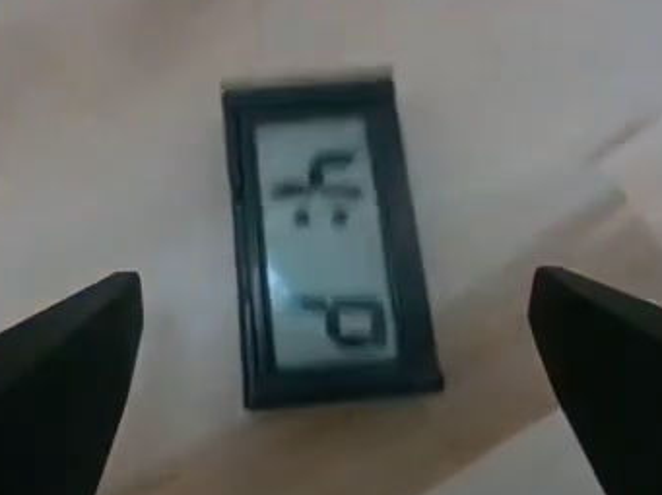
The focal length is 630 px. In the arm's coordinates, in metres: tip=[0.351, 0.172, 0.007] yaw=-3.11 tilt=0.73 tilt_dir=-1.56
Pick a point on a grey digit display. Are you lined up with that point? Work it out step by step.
Grey digit display: at (329, 282)
Going straight down, the gripper lands at: (345, 297)
Gap right in the picture ≈ -0.003 m
Gap up in the picture ≈ 0.003 m
Picture right, in the arm's axes = (cos(yaw), sin(yaw)) = (cos(-3.11), sin(-3.11)) = (-1.000, -0.032)
Picture up, in the arm's axes = (-sin(yaw), cos(yaw)) = (0.032, -1.000)
Move = gap right × picture right + gap up × picture up = -0.003 × (-1.000, -0.032) + 0.003 × (0.032, -1.000) = (0.003, -0.003) m
New position = tip + move = (0.351, 0.172) + (0.003, -0.003) = (0.354, 0.169) m
Distance to move = √(0.003² + (-0.003)²) = 0.004 m
Lined up (within 0.02 m)? 0.004 < 0.02, so yes
